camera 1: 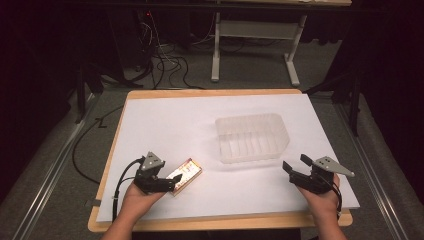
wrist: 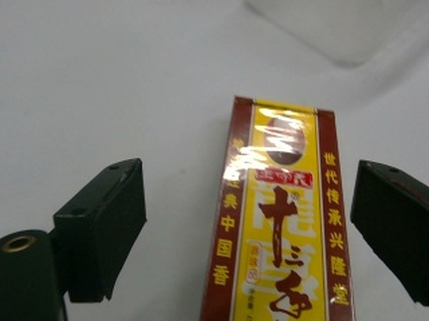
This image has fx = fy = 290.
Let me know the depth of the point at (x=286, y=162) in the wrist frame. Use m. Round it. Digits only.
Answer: 0.14
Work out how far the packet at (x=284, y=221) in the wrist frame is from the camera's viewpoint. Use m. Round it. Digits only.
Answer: 0.13
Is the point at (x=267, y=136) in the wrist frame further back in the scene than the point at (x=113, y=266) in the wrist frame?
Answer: Yes
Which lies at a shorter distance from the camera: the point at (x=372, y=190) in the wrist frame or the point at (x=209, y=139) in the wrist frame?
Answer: point at (x=372, y=190) in the wrist frame
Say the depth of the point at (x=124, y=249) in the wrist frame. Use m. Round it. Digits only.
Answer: 0.08
